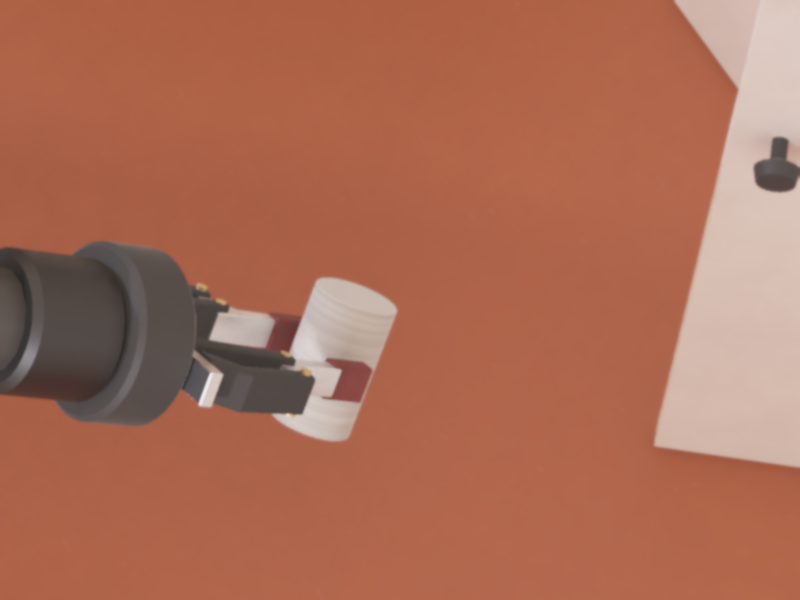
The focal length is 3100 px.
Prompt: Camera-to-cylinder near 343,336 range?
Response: 1.26m

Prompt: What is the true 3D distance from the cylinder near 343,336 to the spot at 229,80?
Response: 1.15m

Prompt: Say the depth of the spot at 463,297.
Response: 2.32m

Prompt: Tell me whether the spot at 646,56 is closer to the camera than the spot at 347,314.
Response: No

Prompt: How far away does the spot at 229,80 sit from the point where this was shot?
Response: 2.39m

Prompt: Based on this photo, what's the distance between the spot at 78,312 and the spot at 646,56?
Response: 1.29m

